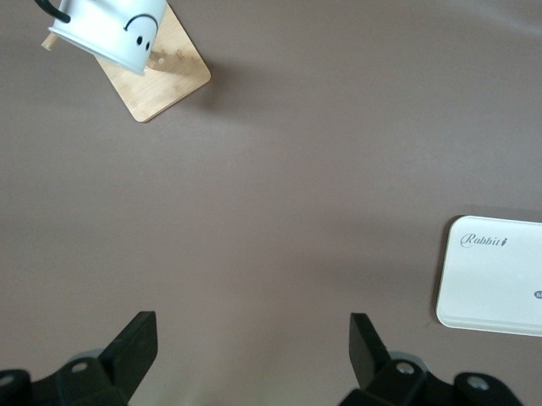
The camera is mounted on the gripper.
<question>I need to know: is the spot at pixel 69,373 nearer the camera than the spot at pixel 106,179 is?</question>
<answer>Yes.</answer>
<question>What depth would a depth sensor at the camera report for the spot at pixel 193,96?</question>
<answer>I'd estimate 59.3 centimetres.</answer>
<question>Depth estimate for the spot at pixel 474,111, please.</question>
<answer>Somewhere near 59.2 centimetres.</answer>
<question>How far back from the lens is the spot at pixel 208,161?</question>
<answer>Maybe 60.7 centimetres.</answer>
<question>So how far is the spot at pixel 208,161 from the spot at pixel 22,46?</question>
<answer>About 39.1 centimetres, straight-line.</answer>
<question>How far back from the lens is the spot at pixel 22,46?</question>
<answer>About 58.6 centimetres.</answer>
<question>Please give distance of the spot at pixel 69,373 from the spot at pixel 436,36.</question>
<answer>approx 69.0 centimetres</answer>
